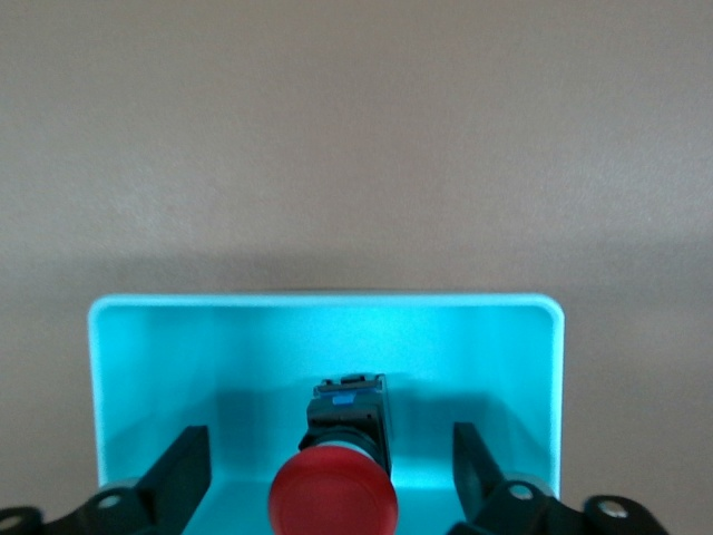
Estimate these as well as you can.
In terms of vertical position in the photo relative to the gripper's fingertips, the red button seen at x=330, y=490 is further down.
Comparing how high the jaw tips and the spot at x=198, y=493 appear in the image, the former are higher.
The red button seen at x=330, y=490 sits 4.4 centimetres from the gripper's fingertips.
